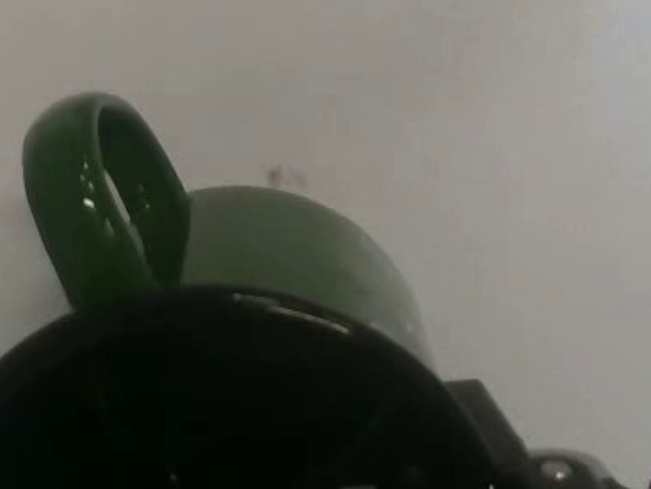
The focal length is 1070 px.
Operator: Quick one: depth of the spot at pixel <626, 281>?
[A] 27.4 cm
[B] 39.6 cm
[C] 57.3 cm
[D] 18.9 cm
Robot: [A] 27.4 cm
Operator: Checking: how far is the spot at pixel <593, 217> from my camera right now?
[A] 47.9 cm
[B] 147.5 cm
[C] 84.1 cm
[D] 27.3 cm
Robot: [D] 27.3 cm
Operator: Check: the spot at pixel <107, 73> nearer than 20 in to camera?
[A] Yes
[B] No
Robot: [A] Yes
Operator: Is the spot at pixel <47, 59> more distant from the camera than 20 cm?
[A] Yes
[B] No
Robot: [A] Yes
